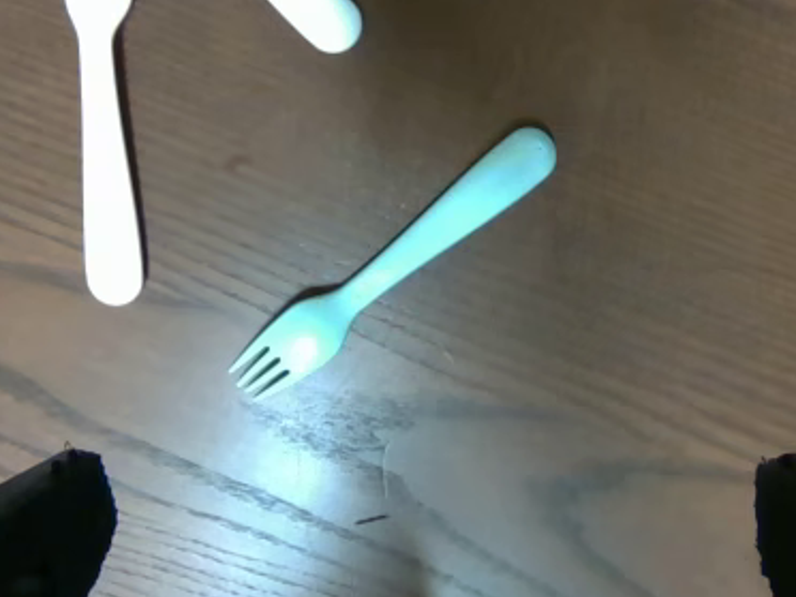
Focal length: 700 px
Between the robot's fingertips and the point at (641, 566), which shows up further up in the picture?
The robot's fingertips.

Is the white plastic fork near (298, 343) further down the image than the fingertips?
No.

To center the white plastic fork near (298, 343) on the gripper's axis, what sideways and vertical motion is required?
1.9 inches to the left; 3.3 inches down.

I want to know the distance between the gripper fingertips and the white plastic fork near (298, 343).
About 7.3 inches.

